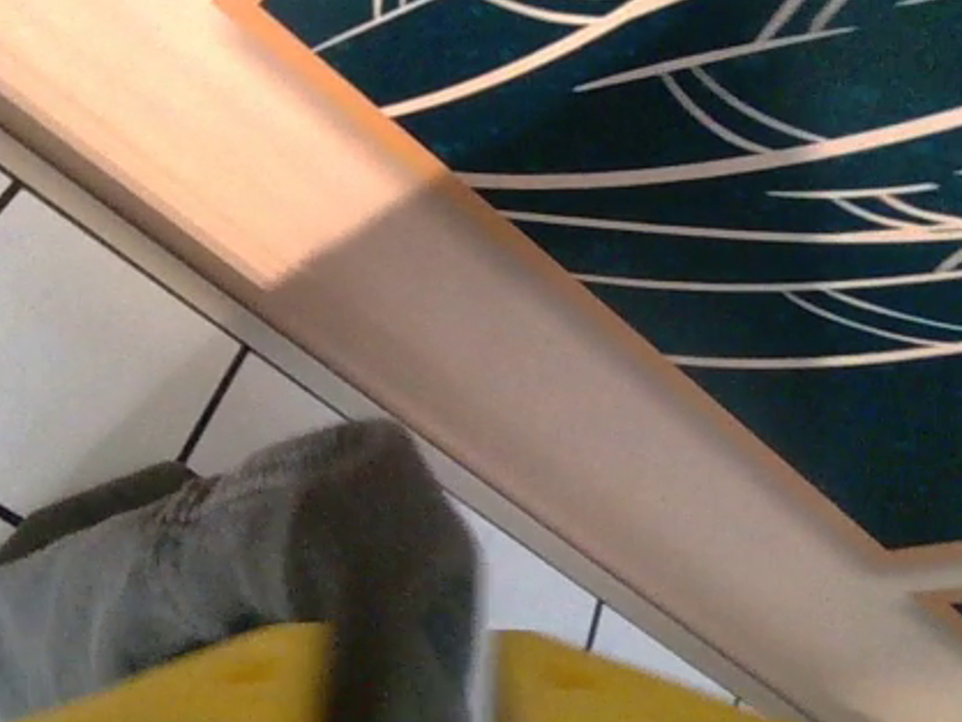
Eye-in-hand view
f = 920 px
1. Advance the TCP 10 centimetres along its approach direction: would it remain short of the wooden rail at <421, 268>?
Yes.
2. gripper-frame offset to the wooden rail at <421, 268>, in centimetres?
The hand-frame displacement from the fingertips to the wooden rail at <421, 268> is 0.7 centimetres to the right, 4.4 centimetres down and 22.2 centimetres forward.
